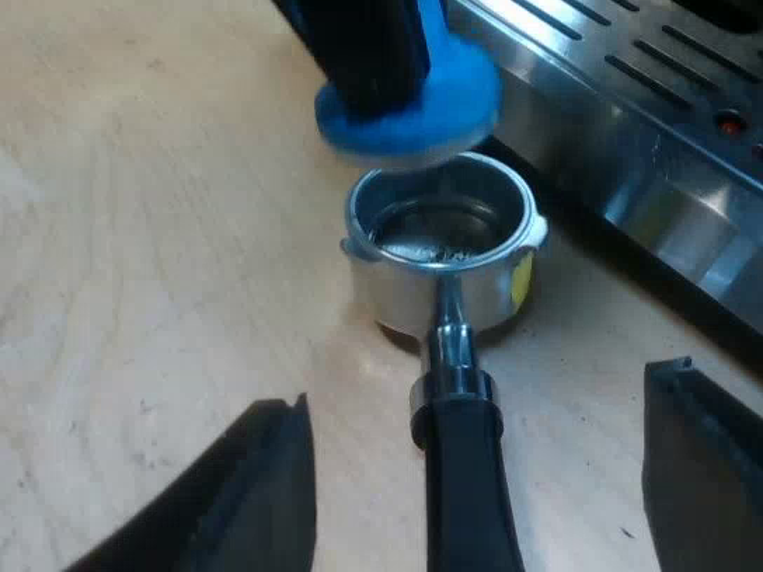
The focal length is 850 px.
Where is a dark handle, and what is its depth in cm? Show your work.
Location: (471, 537)
Opposite edges: (426, 492), (506, 483)
Size in pixels = sqrt((506 - 426)^2 + (492 - 483)^2) = 81 px
True size ≈ 2.0 cm
Distance = focal length * true size / size in pixels = 850 * 2.0 / 81 = 21.0 cm
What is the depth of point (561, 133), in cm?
28.8
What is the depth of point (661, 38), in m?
0.308
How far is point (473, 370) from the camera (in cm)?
24.3
